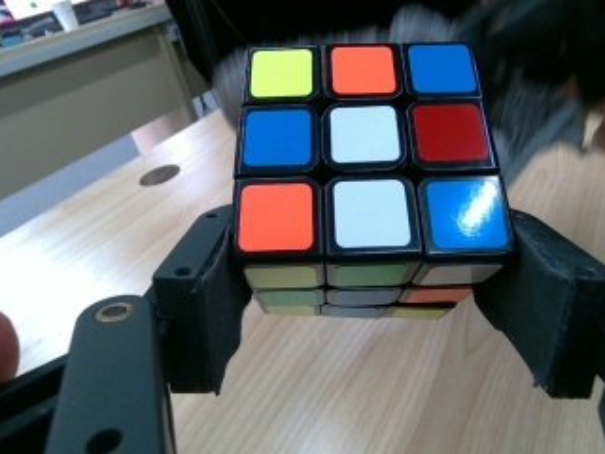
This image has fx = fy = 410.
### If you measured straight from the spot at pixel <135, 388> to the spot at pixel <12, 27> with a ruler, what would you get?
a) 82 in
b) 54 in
a)

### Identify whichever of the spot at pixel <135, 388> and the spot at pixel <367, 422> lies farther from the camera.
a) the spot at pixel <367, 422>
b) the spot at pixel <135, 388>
a)

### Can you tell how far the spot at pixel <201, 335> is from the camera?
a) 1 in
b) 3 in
b)

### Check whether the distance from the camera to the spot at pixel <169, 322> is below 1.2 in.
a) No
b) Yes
a)

